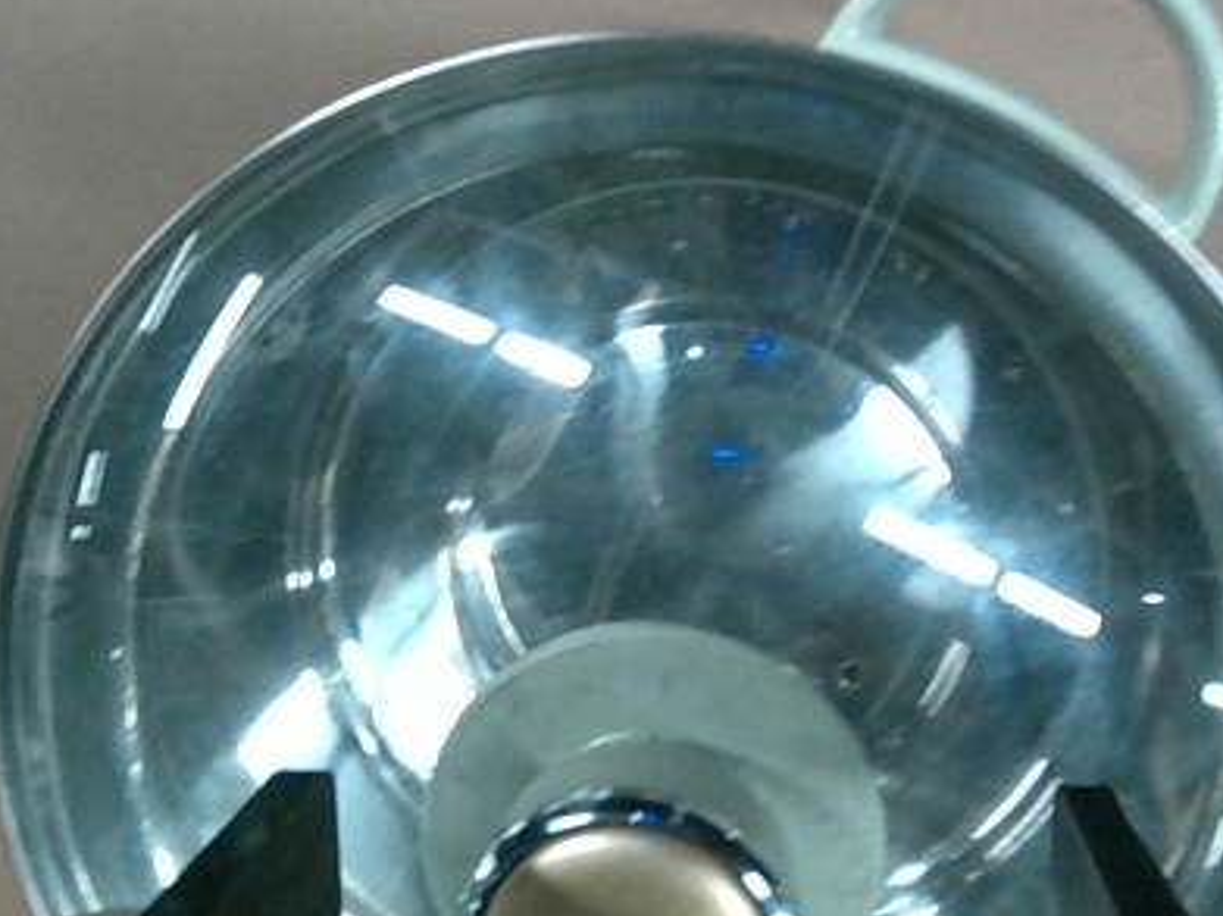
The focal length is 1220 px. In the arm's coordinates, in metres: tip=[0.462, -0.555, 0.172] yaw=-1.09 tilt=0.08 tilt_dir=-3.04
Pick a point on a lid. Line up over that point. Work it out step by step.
Lid: at (614, 345)
Going straight down, the gripper lands at: (696, 846)
Offset right in the image ≈ -0.030 m
Offset up in the image ≈ 0.052 m
Image right, in the arm's axes = (cos(yaw), sin(yaw)) = (cos(-1.09), sin(-1.09)) = (0.462, -0.887)
Image up, in the arm's axes = (-sin(yaw), cos(yaw)) = (0.887, 0.462)
Move = offset right · image right + offset up · image up = -0.030 · (0.462, -0.887) + 0.052 · (0.887, 0.462) = (0.032, 0.051) m
Goal = tip + move = (0.462, -0.555) + (0.032, 0.051) = (0.494, -0.504) m
Distance to move = √(0.032² + 0.051²) = 0.060 m
Lined up before moving (within 0.02 m)? 0.060 ≥ 0.02, so no
